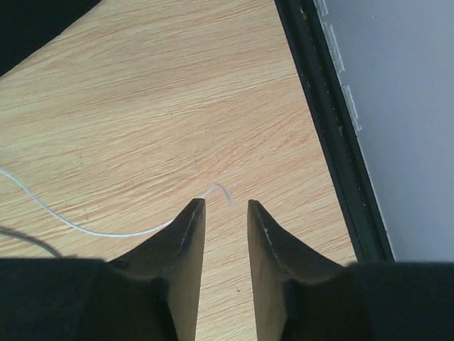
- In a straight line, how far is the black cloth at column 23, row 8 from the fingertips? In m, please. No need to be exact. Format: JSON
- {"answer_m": 0.21}
